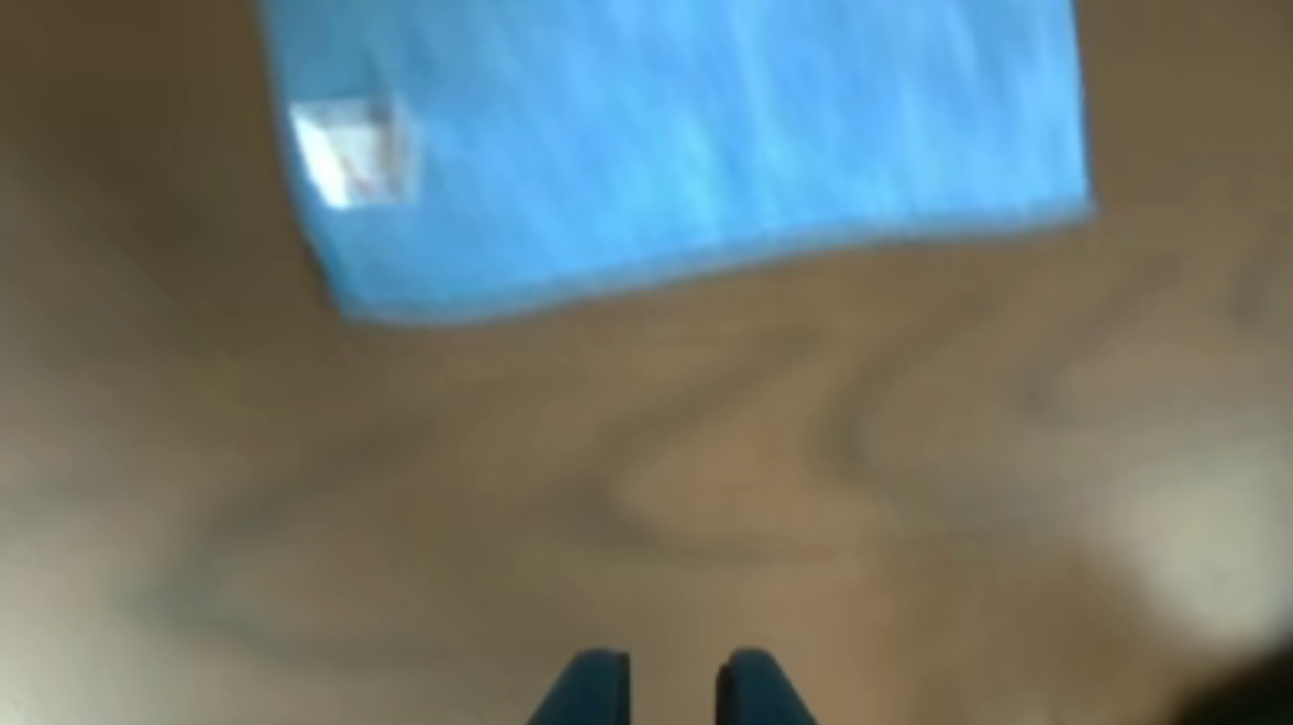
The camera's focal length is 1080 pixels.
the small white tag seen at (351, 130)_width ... 28 mm.
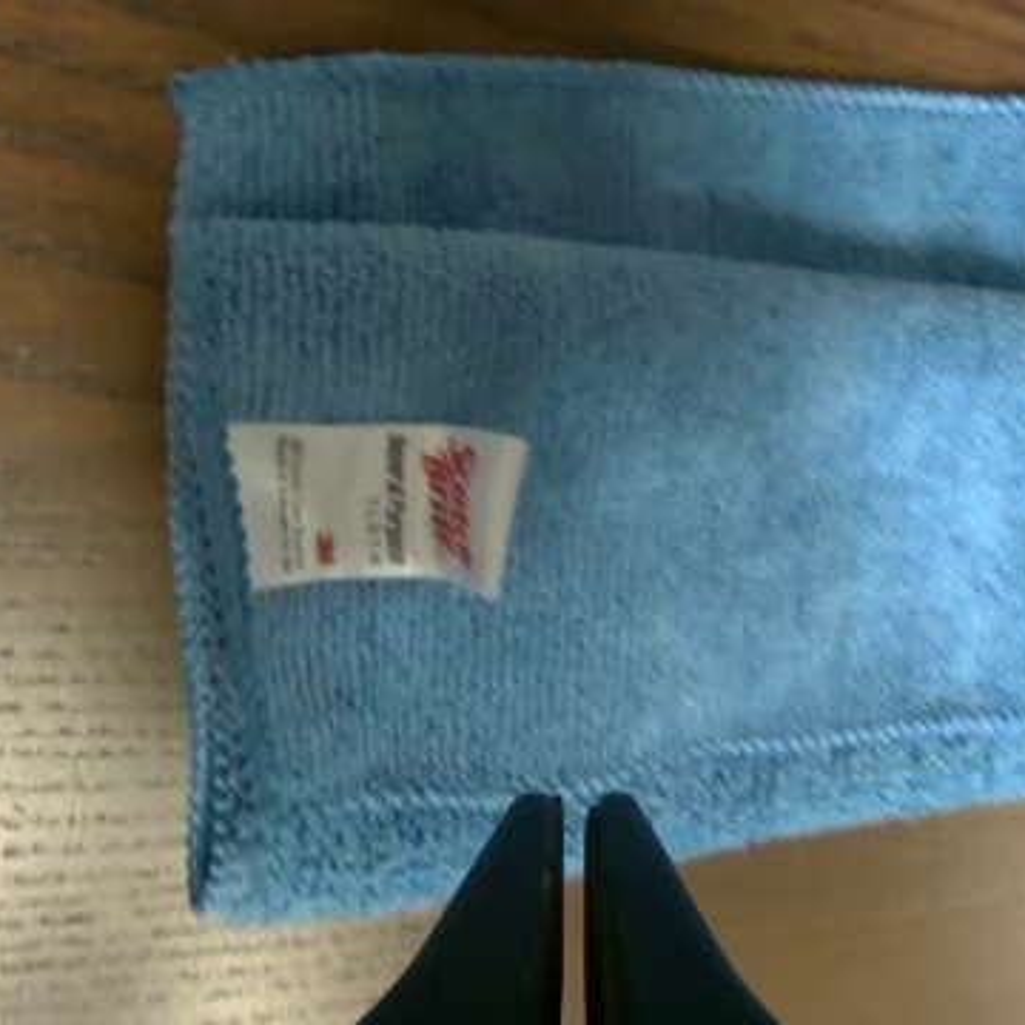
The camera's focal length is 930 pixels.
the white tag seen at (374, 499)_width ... 20 mm.
